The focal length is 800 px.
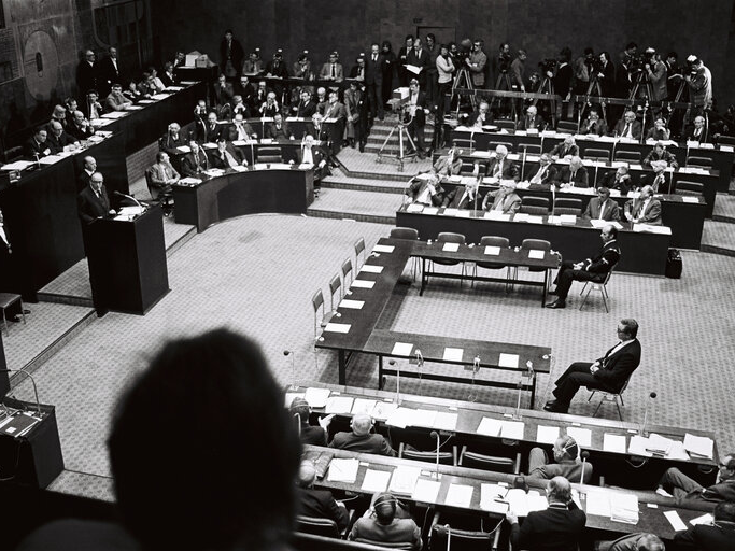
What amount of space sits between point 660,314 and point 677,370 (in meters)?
1.74

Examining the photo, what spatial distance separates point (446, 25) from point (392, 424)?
16.6 meters

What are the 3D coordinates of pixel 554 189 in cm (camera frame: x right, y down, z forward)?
(335, -153, 1434)

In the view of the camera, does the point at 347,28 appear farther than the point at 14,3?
Yes

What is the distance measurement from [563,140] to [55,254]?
1034cm

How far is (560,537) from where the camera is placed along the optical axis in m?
6.01

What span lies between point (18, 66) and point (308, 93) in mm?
6211

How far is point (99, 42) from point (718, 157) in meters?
14.6

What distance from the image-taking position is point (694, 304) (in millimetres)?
12211

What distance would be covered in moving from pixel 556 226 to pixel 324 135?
6.48 m

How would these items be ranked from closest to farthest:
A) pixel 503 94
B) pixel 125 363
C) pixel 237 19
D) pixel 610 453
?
pixel 125 363 < pixel 610 453 < pixel 503 94 < pixel 237 19

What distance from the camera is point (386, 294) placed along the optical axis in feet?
34.9

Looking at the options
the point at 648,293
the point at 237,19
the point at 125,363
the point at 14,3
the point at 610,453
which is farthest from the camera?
the point at 237,19

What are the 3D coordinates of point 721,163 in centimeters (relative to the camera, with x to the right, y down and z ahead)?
(719, -228, 1620)

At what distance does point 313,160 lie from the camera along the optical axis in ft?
55.4

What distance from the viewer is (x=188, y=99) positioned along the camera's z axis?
66.9 ft

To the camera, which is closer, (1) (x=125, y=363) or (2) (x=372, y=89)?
(1) (x=125, y=363)

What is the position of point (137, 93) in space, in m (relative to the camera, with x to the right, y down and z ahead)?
(-5.47, -4.33, 19.19)

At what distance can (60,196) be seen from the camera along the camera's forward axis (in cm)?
1218

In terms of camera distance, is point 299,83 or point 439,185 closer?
point 439,185

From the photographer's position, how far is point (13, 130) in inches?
660

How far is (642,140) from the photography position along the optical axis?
647 inches

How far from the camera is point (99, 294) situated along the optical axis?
37.6 feet
